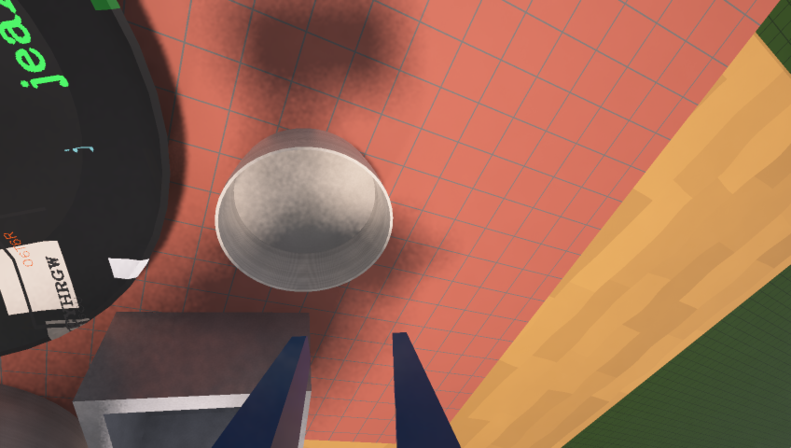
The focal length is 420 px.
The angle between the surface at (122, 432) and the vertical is 0 deg.
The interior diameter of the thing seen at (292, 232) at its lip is 6.3 centimetres.
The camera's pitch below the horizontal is 54 deg.
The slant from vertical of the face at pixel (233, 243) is 6 deg.
